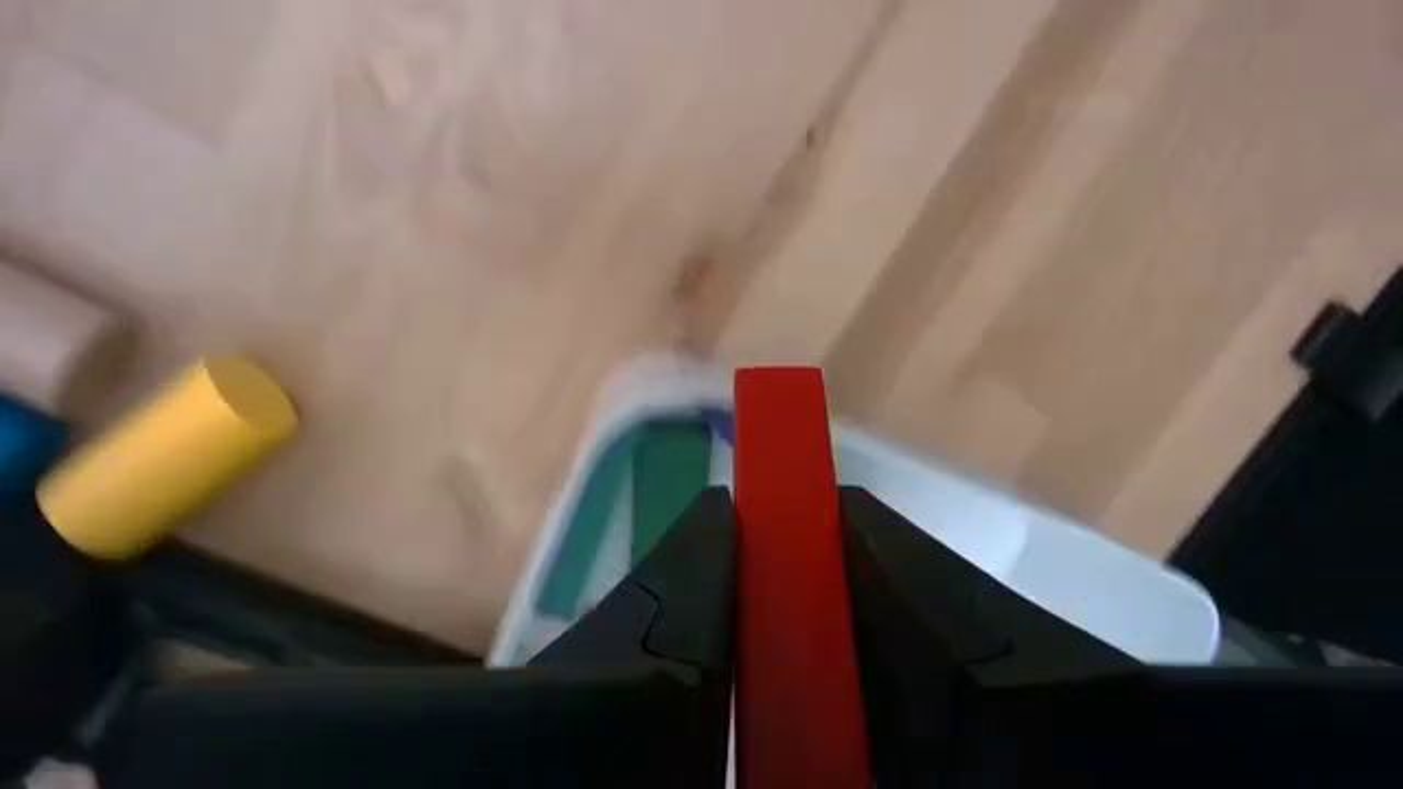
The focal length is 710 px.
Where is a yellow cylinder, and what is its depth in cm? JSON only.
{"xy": [167, 452], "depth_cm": 19.3}
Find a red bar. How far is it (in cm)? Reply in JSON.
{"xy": [783, 538], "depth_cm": 9.2}
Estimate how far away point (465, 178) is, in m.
0.209
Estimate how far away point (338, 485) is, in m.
0.231
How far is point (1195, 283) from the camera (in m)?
0.261
